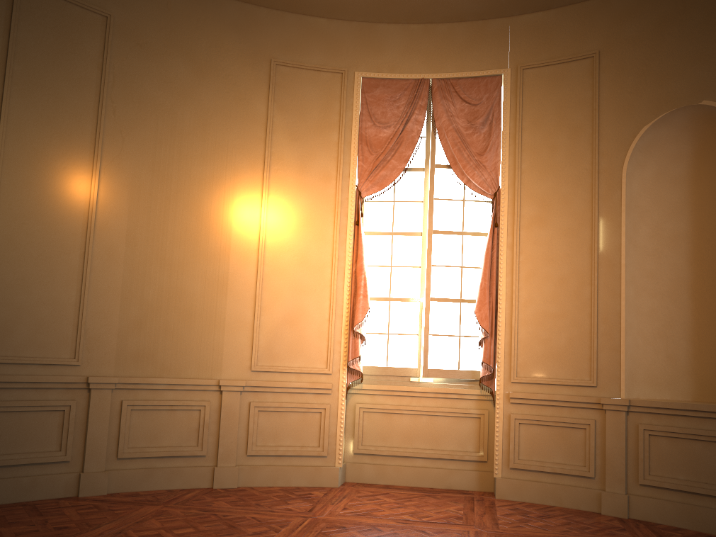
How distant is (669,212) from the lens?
5.10 m

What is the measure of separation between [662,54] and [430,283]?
263 cm

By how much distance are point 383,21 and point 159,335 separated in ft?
11.5

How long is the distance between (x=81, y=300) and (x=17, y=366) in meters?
0.64

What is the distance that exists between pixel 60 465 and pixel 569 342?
13.3ft

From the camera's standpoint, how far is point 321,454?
17.7 feet

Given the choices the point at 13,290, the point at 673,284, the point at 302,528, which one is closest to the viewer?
the point at 302,528

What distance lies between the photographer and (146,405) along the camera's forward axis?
5.06m

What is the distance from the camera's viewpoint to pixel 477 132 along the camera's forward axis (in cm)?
569

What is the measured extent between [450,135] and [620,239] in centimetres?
177

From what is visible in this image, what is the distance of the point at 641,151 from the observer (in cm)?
507

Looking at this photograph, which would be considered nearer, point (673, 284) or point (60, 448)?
point (60, 448)

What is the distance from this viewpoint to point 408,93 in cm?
591

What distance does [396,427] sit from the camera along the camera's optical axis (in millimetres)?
5639

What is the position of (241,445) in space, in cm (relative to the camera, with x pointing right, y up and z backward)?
(-98, -150, -532)

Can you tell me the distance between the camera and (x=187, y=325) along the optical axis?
17.4 feet

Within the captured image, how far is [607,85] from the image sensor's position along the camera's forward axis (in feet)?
17.1

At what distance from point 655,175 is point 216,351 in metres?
3.96

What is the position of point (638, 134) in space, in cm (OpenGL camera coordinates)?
(225, 107, -499)

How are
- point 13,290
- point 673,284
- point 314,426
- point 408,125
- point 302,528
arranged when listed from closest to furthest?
point 302,528 < point 13,290 < point 673,284 < point 314,426 < point 408,125

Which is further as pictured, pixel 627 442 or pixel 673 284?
pixel 673 284

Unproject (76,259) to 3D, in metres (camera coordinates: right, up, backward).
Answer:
(-2.15, 0.06, -4.90)

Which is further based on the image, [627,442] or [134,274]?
[134,274]
